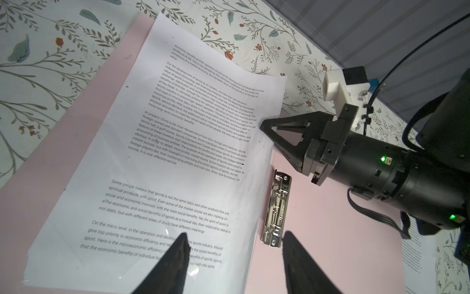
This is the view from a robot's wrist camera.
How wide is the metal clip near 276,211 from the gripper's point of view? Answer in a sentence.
The physical width of the metal clip near 276,211 comes out to 2.9 centimeters.
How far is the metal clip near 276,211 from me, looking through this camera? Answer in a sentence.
The metal clip near 276,211 appears at a camera distance of 23.7 centimeters.
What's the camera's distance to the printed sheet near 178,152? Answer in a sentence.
Seen from the camera, the printed sheet near 178,152 lies at a depth of 20.9 centimeters.
